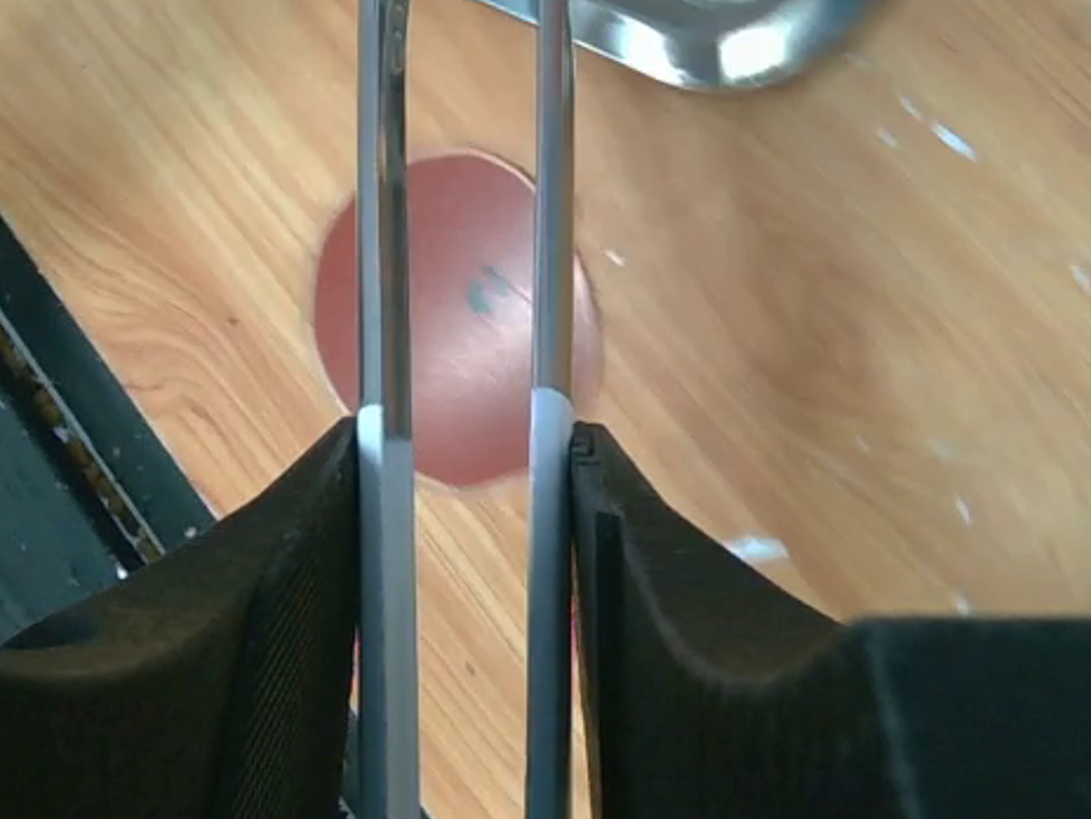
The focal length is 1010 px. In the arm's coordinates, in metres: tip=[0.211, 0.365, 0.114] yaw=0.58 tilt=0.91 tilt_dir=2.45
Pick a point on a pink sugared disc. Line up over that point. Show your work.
Pink sugared disc: pixel (464, 191)
Going straight down, the gripper lands at: (642, 391)
Offset right in the image ≈ -0.046 m
Offset up in the image ≈ 0.049 m
Image right, in the arm's axes = (cos(yaw), sin(yaw)) = (cos(0.58), sin(0.58)) = (0.836, 0.548)
Image up, in the arm's axes = (-sin(yaw), cos(yaw)) = (-0.548, 0.836)
Move = offset right * image right + offset up * image up = -0.046 * (0.836, 0.548) + 0.049 * (-0.548, 0.836) = (-0.065, 0.016) m
New position = tip + move = (0.211, 0.365) + (-0.065, 0.016) = (0.146, 0.381) m
Length of the move = sqrt((-0.065)^2 + 0.016^2) = 0.067 m
Lined up already (within 0.02 m)? 0.067 >= 0.02, so no
